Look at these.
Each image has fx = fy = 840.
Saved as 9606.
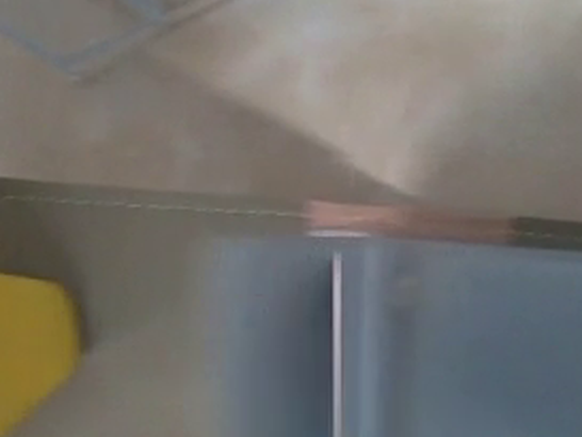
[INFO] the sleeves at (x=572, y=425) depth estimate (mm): 127
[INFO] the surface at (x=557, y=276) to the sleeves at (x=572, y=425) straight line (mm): 24
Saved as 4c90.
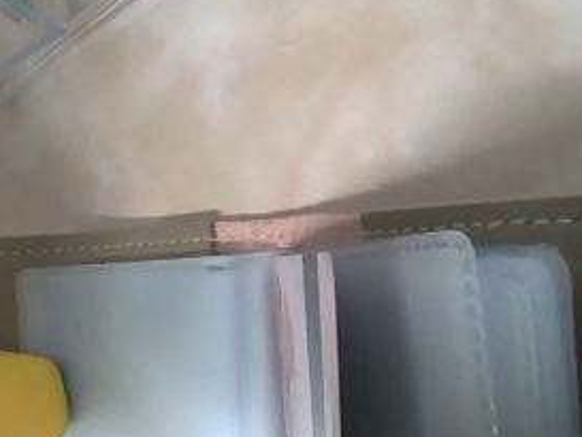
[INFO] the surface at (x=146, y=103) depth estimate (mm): 160
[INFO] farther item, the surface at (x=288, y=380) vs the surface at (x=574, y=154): surface at (x=288, y=380)
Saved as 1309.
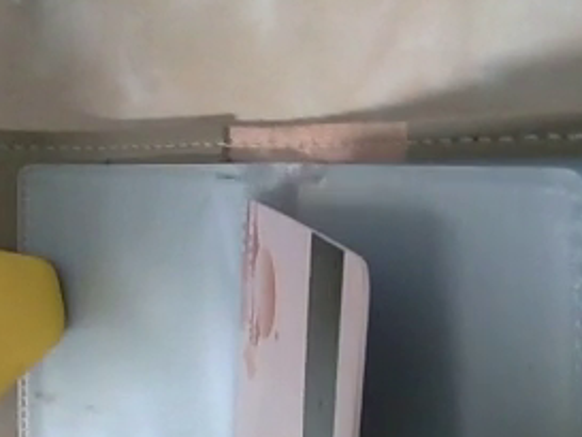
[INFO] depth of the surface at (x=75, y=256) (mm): 158
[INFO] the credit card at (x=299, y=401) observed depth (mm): 107
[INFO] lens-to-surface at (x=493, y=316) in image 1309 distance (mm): 100
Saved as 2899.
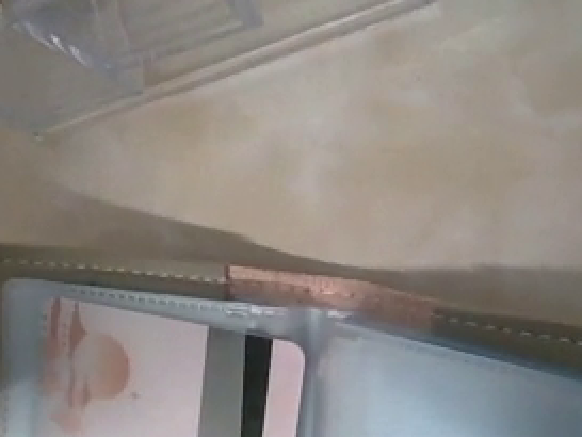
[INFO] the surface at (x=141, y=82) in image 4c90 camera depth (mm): 161
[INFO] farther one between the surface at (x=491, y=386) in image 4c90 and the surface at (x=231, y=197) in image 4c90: surface at (x=231, y=197) in image 4c90
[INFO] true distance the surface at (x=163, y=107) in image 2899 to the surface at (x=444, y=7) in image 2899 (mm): 60
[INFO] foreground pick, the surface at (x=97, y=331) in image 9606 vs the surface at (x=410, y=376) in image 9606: surface at (x=410, y=376) in image 9606
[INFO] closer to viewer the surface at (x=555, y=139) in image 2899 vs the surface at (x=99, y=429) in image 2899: surface at (x=555, y=139) in image 2899
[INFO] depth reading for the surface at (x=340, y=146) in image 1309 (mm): 124
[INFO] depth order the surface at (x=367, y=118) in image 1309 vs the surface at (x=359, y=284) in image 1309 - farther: surface at (x=367, y=118) in image 1309
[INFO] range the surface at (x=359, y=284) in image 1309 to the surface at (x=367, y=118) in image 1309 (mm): 38
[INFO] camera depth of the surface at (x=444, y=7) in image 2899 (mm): 142
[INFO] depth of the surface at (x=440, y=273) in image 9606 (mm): 136
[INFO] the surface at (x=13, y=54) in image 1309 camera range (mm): 178
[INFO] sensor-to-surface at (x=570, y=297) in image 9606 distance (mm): 128
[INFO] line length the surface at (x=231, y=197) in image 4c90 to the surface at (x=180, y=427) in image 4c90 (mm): 42
